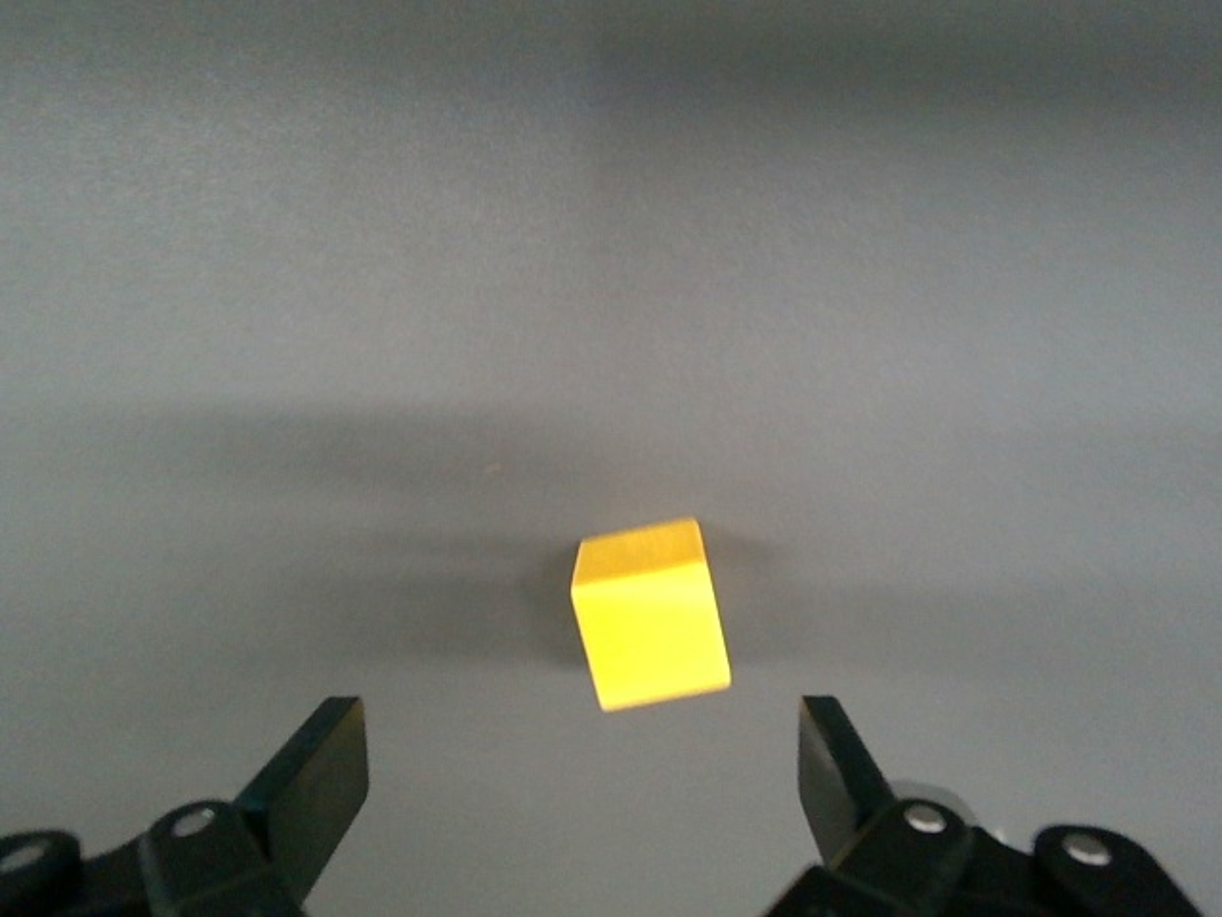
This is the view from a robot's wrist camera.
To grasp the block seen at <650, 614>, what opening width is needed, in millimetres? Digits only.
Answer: 49
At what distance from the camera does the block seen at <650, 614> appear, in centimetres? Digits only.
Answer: 25.7
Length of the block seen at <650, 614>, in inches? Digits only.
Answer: 2.7
